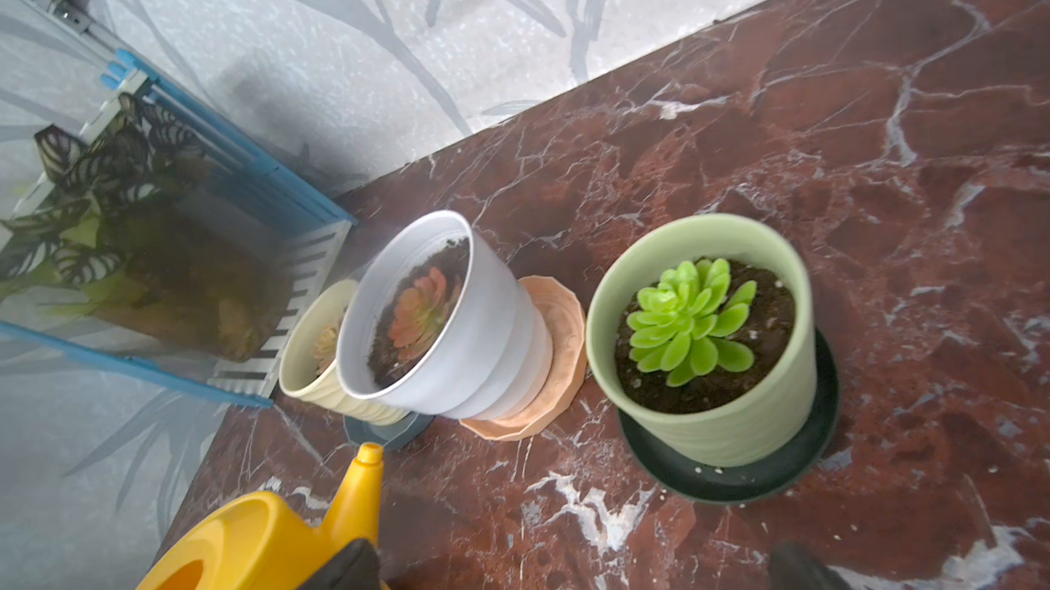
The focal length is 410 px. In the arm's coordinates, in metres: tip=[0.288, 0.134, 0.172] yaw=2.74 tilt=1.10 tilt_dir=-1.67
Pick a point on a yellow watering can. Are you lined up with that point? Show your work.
Yellow watering can: pixel (253, 567)
Where the gripper would land if lowered straight down: (735, 579)
Gap right in the picture ≈ -0.210 m
Gap up in the picture ≈ 0.002 m
Picture right, in the arm's axes = (cos(yaw), sin(yaw)) = (cos(2.74), sin(2.74)) = (-0.920, 0.391)
Picture up, in the arm's axes = (-sin(yaw), cos(yaw)) = (-0.391, -0.920)
Move = gap right × picture right + gap up × picture up = -0.210 × (-0.920, 0.391) + 0.002 × (-0.391, -0.920) = (0.192, -0.084) m
Goal = tip + move = (0.288, 0.134) + (0.192, -0.084) = (0.480, 0.050) m
Distance to move = √(0.192² + (-0.084)²) = 0.210 m
Lined up (within 0.02 m)? 0.210 ≥ 0.02, so no
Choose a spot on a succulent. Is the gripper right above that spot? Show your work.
Succulent: pixel (680, 325)
Where the gripper would land if lowered straight down: (735, 579)
Gap right in the picture ≈ 0.012 m, after correcting for the viewing angle (in raw pixels, the point is left of the landing spot)
Gap up in the picture ≈ 0.094 m
Picture right, in the arm's axes = (cos(yaw), sin(yaw)) = (cos(2.74), sin(2.74)) = (-0.920, 0.391)
Picture up, in the arm's axes = (-sin(yaw), cos(yaw)) = (-0.391, -0.920)
Move = gap right × picture right + gap up × picture up = 0.012 × (-0.920, 0.391) + 0.094 × (-0.391, -0.920) = (-0.048, -0.082) m
Goal = tip + move = (0.288, 0.134) + (-0.048, -0.082) = (0.240, 0.052) m
Distance to move = √((-0.048)² + (-0.082)²) = 0.095 m
Lined up (within 0.02 m)? 0.095 ≥ 0.02, so no
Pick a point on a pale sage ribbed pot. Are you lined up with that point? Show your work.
Pale sage ribbed pot: pixel (733, 434)
Where the gripper would land if lowered straight down: (735, 579)
Gap right in the picture ≈ 0.024 m
Gap up in the picture ≈ 0.049 m
Picture right, in the arm's axes = (cos(yaw), sin(yaw)) = (cos(2.74), sin(2.74)) = (-0.920, 0.391)
Picture up, in the arm's axes = (-sin(yaw), cos(yaw)) = (-0.391, -0.920)
Move = gap right × picture right + gap up × picture up = 0.024 × (-0.920, 0.391) + 0.049 × (-0.391, -0.920) = (-0.041, -0.036) m
Goal = tip + move = (0.288, 0.134) + (-0.041, -0.036) = (0.247, 0.098) m
Distance to move = √((-0.041)² + (-0.036)²) = 0.055 m
Lined up (within 0.02 m)? 0.055 ≥ 0.02, so no
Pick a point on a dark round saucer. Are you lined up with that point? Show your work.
Dark round saucer: pixel (746, 483)
Where the gripper would land if lowered straight down: (735, 579)
Gap right in the picture ≈ 0.014 m
Gap up in the picture ≈ 0.043 m
Picture right, in the arm's axes = (cos(yaw), sin(yaw)) = (cos(2.74), sin(2.74)) = (-0.920, 0.391)
Picture up, in the arm's axes = (-sin(yaw), cos(yaw)) = (-0.391, -0.920)
Move = gap right × picture right + gap up × picture up = 0.014 × (-0.920, 0.391) + 0.043 × (-0.391, -0.920) = (-0.030, -0.034) m
Goal = tip + move = (0.288, 0.134) + (-0.030, -0.034) = (0.258, 0.100) m
Distance to move = √((-0.030)² + (-0.034)²) = 0.045 m
Lined up (within 0.02 m)? 0.045 ≥ 0.02, so no
